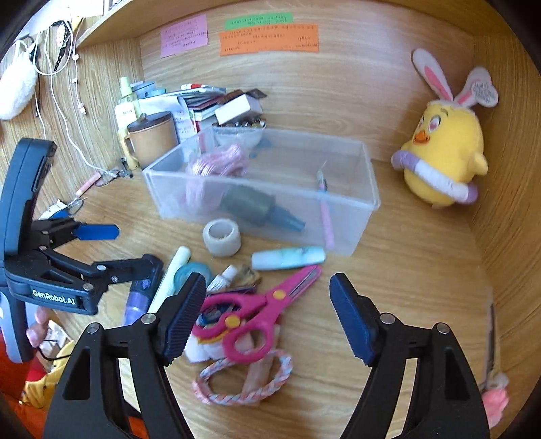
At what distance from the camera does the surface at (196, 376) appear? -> The distance between the lens and the surface at (196, 376) is 126 millimeters.
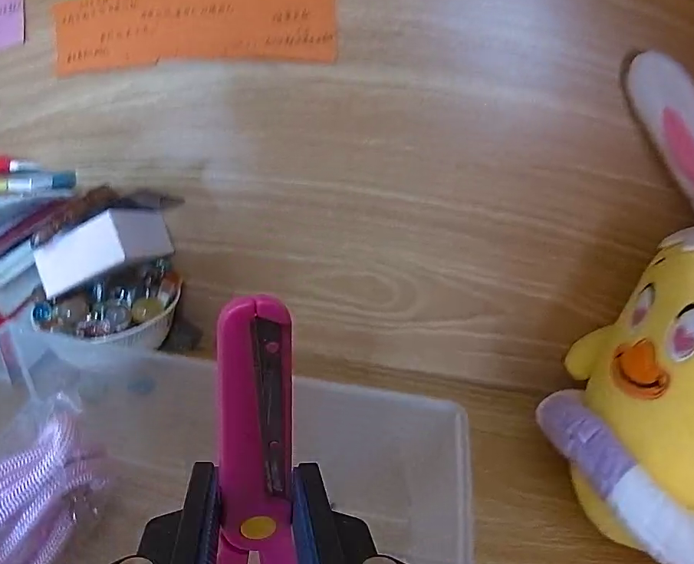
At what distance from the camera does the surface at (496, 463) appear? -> The distance between the lens and the surface at (496, 463) is 278 millimeters.
